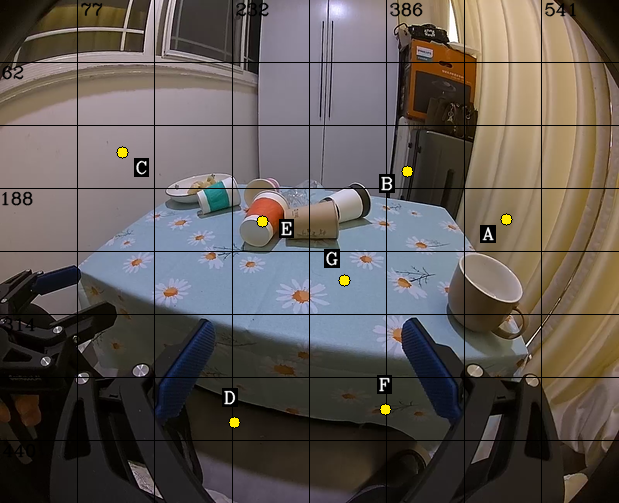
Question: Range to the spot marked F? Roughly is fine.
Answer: The camera is 11 in from the spot marked F.

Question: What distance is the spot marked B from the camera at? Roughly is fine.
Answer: Close to 50 in.

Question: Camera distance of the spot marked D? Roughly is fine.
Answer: It's roughly 19 in from the lens.

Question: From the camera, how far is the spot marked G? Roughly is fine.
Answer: 13 in.

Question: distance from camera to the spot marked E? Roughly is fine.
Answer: 14 in from the camera.

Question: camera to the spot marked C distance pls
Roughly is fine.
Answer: The camera is 23 in from the spot marked C.

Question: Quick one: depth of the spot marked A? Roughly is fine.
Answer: Around 32 in.

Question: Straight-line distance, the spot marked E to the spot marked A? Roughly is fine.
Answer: It comes to 43 in.

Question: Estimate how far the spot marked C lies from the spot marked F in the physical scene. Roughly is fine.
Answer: I'd say 40 in.

